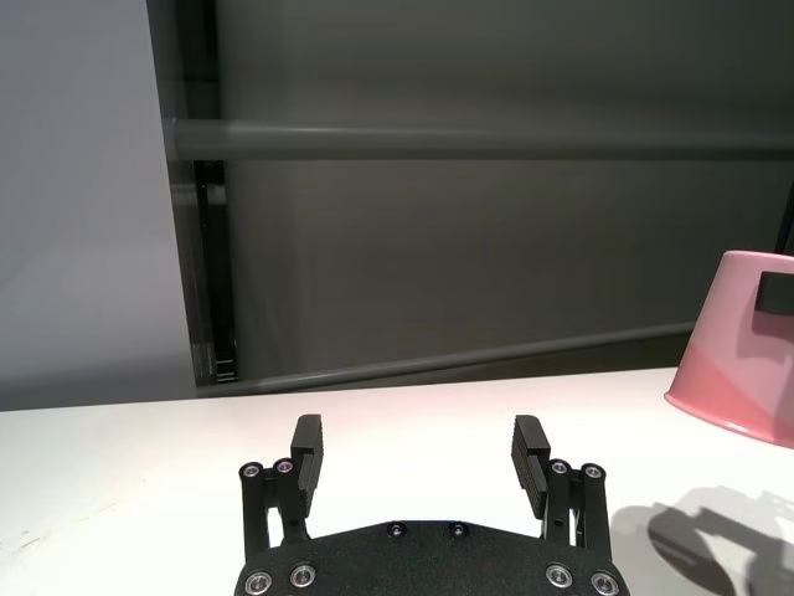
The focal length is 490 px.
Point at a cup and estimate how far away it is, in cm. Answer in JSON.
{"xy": [744, 354], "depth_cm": 22.1}
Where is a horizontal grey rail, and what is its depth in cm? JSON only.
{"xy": [472, 139], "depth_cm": 66.4}
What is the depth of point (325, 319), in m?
0.915
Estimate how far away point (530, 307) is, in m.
1.054
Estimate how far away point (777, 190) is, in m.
1.174
